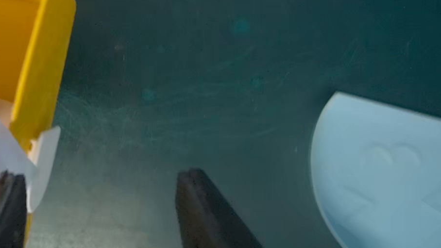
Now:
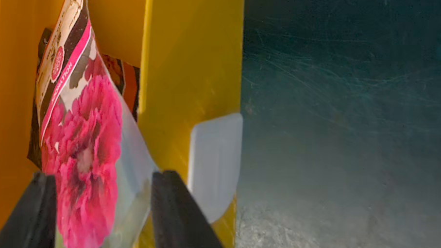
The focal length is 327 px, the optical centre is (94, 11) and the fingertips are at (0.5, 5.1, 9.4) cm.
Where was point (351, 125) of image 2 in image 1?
[91, 142]
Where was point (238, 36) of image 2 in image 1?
[61, 70]
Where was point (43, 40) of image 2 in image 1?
out of view
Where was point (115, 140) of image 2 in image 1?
out of view
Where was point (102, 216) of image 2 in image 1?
out of view
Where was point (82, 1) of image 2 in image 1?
out of view
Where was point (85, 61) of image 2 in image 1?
out of view
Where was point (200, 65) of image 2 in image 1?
[42, 92]
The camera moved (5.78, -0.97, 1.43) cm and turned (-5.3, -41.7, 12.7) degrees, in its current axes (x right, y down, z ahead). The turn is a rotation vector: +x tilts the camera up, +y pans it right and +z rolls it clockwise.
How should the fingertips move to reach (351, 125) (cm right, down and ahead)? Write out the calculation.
Match in image 1: (91, 142)
Lens distortion: small
Corrected for the turn = (91, 142) rotated by (5.3, 41.7, -12.7) degrees = (413, 111)
Shift in x = 413 - 351 = 62 px
Pixels from centre = 413 - 94 = 319 px
Depth = (focal length * move right - pixels from centre * move ahead) / shift = (327 * 5.78 - 319 * 1.43) / 62 = (1890.06 - 456.17) / 62 = 1433.89 / 62 = 23.1 cm
Right of the camera ≈ 18.2 cm
Down from the camera ≈ 7.6 cm
Offset = (right, down, depth) - fingertips = (18.2, 7.6, 23.1) - (0.5, 5.1, 9.4) = (17.7, 2.5, 13.7) cm
Is that point where the fingertips would close? no
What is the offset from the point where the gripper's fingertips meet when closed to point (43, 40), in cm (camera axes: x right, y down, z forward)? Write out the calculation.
Match in image 1: out of view, so can't triangulate
Depth ≈ 25.0 cm
Right of the camera = (x - centre x) * depth / focal length = (43 - 94) * 25.0 / 327 = -3.9 cm
Down from the camera = (y - centre y) * depth / focal length = (40 - 11) * 25.0 / 327 = 2.2 cm
Offset = (right, down, depth) - fingertips = (-3.9, 2.2, 25.0) - (0.5, 5.1, 9.4) = (-4.4, -2.9, 15.6) cm
Is that point where the fingertips would close? no
